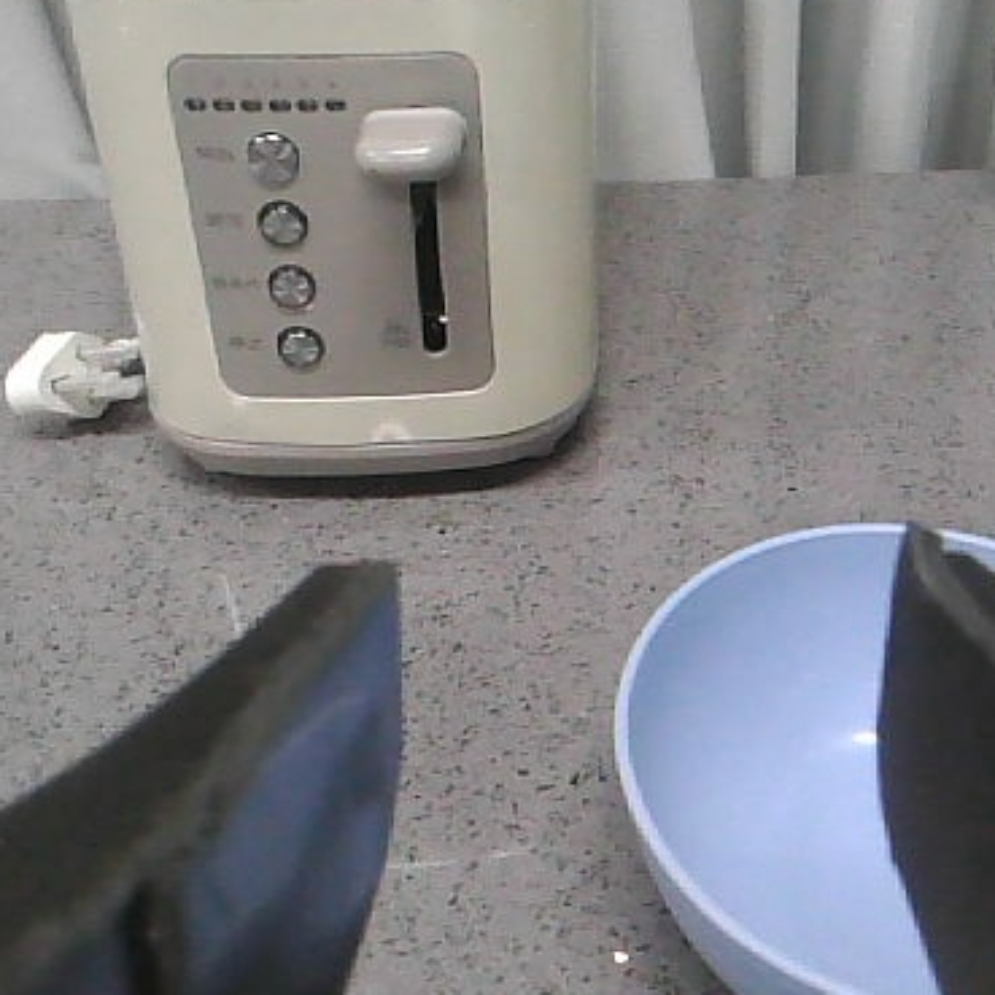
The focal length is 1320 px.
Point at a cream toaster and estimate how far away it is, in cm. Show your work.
Position in the image: (327, 1)
Opposite edges: (99, 143), (592, 134)
Size in pixels = sqrt((592 - 99)^2 + (143 - 134)^2) = 493 px
Actual size: about 14.0 cm
Depth = focal length * actual size / size in pixels = 1320 * 14.0 / 493 = 37.5 cm
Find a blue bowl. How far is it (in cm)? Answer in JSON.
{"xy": [753, 675], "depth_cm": 33.4}
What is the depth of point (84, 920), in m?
0.07
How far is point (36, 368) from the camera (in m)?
0.45
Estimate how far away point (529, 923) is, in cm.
30.7
